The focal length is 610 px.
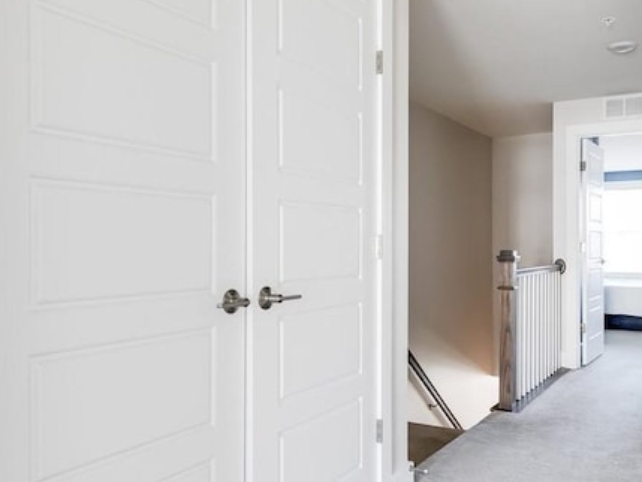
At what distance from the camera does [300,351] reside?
201 cm

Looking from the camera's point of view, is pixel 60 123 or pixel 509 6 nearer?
pixel 60 123

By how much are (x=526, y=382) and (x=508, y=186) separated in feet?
10.7

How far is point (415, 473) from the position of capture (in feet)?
9.18

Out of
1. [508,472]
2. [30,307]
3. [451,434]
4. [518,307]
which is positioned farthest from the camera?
[451,434]

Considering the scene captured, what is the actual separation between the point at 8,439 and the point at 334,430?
1.17 m

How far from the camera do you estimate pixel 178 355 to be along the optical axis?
1.61 metres

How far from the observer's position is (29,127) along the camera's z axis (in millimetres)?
1289

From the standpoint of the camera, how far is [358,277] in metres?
2.31

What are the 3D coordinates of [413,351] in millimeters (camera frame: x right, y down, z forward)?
(805, 953, 5213)

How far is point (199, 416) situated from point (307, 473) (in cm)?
55

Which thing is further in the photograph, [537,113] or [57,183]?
[537,113]

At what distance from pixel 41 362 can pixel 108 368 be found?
166mm

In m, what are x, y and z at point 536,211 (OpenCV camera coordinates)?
(2.41, -0.33, 6.64)

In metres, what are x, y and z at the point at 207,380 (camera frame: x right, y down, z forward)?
(-0.30, 0.38, 1.68)

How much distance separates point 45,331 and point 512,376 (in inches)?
126

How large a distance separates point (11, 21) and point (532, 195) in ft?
20.3

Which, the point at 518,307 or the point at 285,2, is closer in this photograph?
the point at 285,2

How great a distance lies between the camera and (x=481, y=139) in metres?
6.62

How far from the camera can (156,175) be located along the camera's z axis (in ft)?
5.08

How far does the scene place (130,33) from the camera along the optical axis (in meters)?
1.50

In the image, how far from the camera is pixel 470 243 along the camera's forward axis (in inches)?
250

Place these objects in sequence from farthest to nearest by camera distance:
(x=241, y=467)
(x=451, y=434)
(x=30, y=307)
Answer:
(x=451, y=434)
(x=241, y=467)
(x=30, y=307)
